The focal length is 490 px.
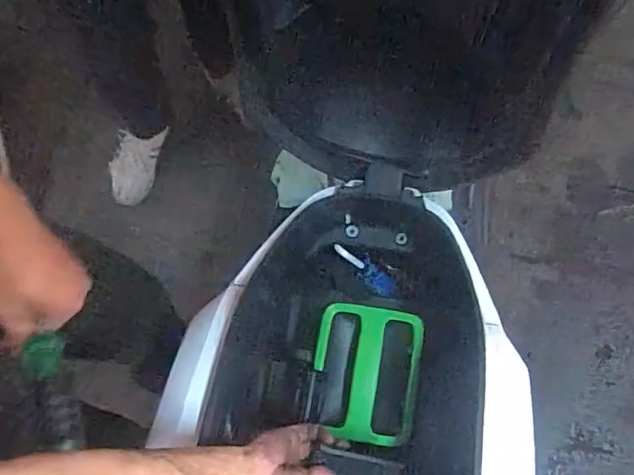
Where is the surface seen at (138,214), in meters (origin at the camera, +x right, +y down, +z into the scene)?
(-0.459, -0.058, 1.333)

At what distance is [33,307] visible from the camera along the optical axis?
0.433 metres

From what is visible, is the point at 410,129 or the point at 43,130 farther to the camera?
the point at 43,130

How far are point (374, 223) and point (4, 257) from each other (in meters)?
0.470

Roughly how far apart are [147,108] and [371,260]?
0.781 metres

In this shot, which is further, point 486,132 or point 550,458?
point 550,458

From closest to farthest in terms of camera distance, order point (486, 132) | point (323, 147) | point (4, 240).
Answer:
point (4, 240)
point (486, 132)
point (323, 147)

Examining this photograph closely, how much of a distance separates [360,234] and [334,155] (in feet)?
0.459

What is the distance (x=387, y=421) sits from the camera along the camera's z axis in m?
0.614

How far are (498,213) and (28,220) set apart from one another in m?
1.047

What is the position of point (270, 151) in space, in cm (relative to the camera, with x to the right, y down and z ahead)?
(-11.4, -21.6, 127.1)

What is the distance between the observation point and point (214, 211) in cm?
133.8

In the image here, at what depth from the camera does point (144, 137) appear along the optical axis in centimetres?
128.0

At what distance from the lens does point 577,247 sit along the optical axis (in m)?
1.200

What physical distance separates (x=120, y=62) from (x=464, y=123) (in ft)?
3.101

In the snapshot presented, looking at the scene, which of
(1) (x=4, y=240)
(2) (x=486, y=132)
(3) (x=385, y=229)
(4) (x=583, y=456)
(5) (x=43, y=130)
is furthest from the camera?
(5) (x=43, y=130)

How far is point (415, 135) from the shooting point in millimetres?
610

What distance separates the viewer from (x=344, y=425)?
0.621 metres

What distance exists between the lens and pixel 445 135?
23.46 inches

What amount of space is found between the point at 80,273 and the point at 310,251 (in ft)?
1.151

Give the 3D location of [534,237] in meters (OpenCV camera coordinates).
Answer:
(0.563, -0.001, 1.210)

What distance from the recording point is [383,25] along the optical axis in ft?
1.503

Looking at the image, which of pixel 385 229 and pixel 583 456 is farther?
pixel 583 456
